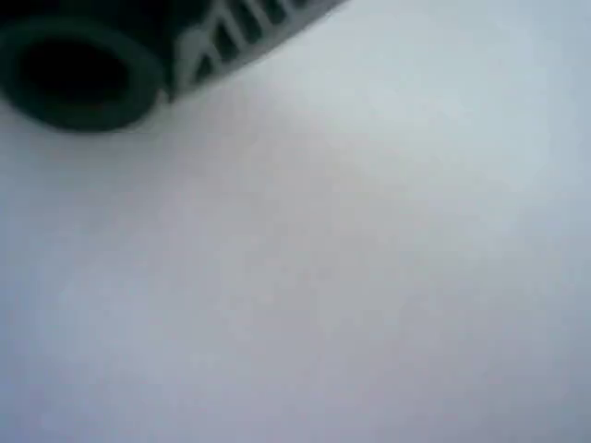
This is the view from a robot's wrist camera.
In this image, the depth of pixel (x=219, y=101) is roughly 11.5 centimeters.
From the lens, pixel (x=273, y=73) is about 11.0 centimeters away.
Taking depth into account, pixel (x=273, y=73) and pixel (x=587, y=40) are 7.8 centimeters apart.
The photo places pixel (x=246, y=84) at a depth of 11.2 centimeters.
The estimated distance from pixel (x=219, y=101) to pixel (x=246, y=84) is 0.9 centimeters.
